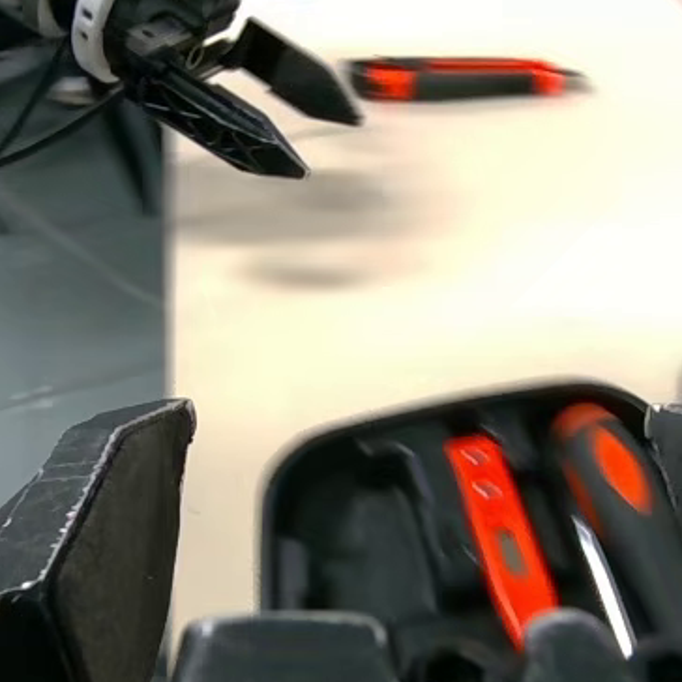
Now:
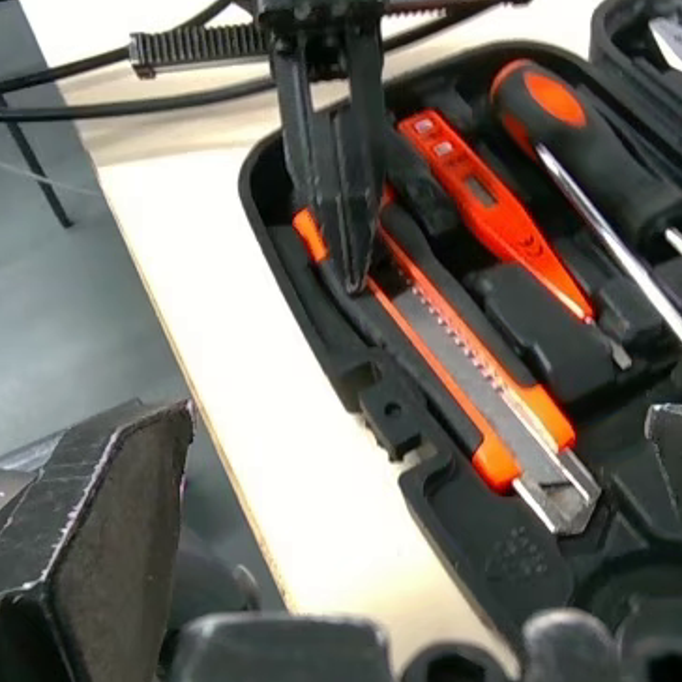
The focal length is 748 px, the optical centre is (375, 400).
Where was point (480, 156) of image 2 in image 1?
[525, 506]
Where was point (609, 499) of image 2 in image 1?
out of view
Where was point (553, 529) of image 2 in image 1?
out of view
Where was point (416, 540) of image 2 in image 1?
out of view
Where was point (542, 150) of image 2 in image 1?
[592, 524]
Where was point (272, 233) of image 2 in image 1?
[279, 542]
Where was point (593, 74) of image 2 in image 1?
hidden
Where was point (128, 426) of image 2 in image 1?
on the gripper
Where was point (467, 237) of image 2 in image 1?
[487, 597]
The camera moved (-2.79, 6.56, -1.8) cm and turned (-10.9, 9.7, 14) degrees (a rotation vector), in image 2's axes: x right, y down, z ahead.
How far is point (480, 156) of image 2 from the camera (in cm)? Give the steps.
In image 1: (525, 506)
Lens distortion: small
With the camera's turn undone = (525, 506) rotated by (10.9, -9.7, -14) degrees = (400, 340)
Shift in y = 340 - 156 = 184 px
Pixels from centre = 340 - 400 = -60 px
Depth = (focal length * move down - pixels from centre * move ahead) / shift = (748 * 6.56 - (-60) * (-1.8)) / 184 = (4906.88 - 108) / 184 = 4798.88 / 184 = 26.1 cm
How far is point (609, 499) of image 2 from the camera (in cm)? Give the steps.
In image 1: out of view, so can't triangulate
Depth: about 19.3 cm
